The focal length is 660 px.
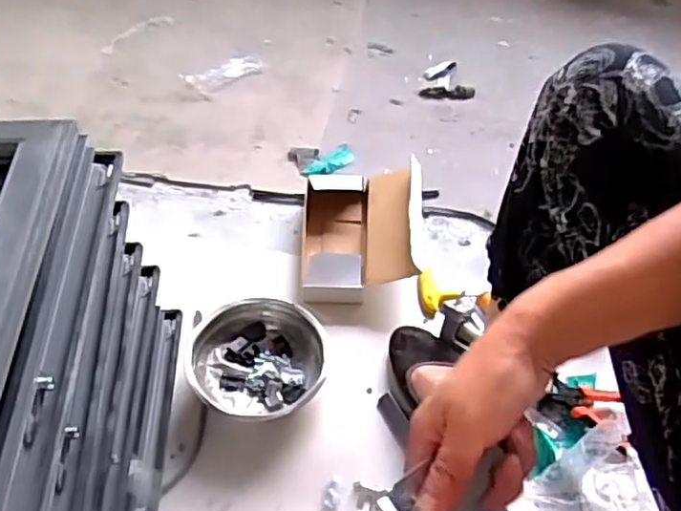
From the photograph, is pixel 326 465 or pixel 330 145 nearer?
pixel 326 465

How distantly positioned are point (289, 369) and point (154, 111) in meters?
0.654

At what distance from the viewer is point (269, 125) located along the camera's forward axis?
126.9cm

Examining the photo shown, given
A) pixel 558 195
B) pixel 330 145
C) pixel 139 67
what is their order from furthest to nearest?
pixel 139 67 → pixel 330 145 → pixel 558 195

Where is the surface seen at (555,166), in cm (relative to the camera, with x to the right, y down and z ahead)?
(18.3, -7.5, 56.0)

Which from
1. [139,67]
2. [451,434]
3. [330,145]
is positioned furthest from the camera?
[139,67]

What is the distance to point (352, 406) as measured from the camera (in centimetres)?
87.4

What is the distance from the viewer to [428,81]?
1368 mm

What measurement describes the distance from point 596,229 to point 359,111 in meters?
0.821

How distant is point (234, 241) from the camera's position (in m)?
1.084

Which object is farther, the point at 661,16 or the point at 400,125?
the point at 661,16

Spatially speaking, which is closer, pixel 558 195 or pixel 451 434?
pixel 451 434

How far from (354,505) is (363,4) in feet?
3.858

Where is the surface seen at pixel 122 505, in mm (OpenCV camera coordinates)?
(-219, 253, 666)

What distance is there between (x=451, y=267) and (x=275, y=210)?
311 mm

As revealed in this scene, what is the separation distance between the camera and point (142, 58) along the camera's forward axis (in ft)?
4.680

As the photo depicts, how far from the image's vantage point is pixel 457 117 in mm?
1284

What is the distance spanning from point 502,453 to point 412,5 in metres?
1.349

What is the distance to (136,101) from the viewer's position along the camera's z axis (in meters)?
1.307

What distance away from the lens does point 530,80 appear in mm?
1339

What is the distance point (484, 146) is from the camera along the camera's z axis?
1.223 metres

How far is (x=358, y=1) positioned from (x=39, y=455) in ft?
4.458

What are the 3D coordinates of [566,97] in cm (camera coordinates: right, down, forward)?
(19.2, -13.3, 56.1)
